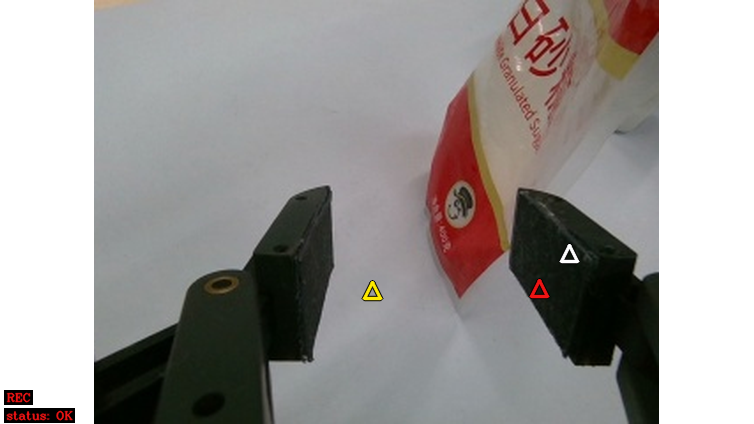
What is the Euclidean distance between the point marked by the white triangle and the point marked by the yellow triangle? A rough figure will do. 12 cm
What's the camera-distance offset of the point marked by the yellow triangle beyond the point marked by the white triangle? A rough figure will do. 11 cm
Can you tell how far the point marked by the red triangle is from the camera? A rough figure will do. 9 cm
